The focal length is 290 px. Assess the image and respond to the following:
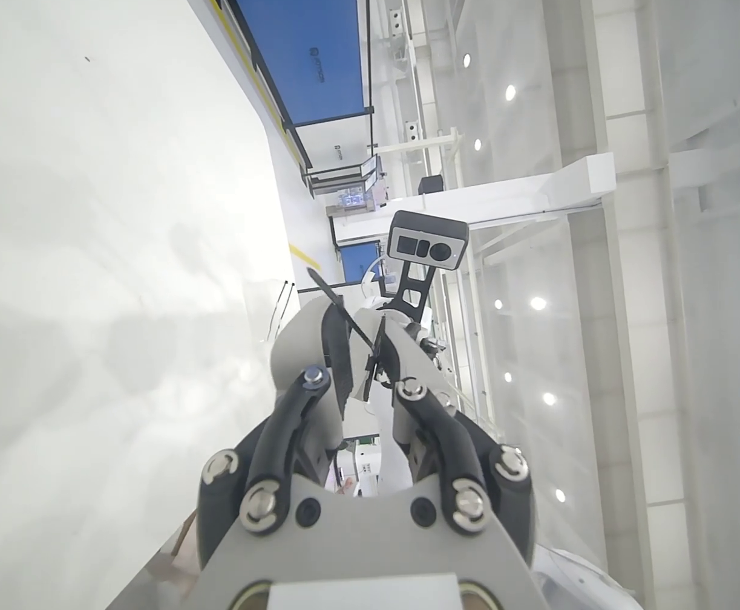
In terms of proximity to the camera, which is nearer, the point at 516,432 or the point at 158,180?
the point at 158,180

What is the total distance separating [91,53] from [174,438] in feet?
0.99

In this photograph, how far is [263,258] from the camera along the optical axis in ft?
1.56

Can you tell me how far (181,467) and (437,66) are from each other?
248.78 inches

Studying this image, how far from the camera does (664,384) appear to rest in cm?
285.6

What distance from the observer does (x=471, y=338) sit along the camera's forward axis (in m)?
5.58

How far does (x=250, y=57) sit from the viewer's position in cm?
213.6

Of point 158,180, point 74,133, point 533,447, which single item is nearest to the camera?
point 74,133

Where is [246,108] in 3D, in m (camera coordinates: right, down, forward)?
(-0.224, -0.355, 0.504)

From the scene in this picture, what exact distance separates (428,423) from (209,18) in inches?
96.84

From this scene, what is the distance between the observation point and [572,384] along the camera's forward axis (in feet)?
11.96

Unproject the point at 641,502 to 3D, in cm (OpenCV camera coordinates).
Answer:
(305.8, 221.1, 287.1)

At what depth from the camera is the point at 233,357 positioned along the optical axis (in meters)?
0.33

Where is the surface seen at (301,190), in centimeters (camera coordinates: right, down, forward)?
(-78.1, -130.0, 316.2)

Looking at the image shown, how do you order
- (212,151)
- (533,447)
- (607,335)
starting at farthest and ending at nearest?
(533,447) > (607,335) > (212,151)

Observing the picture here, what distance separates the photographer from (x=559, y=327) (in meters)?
3.77

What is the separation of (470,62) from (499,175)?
187.6 cm

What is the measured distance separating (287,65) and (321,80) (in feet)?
0.96

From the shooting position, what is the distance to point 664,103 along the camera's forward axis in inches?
107.36

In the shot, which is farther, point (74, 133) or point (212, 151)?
point (212, 151)

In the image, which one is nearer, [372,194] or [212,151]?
[212,151]

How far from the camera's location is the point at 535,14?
131.80 inches

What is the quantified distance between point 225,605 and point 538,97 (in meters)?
4.90
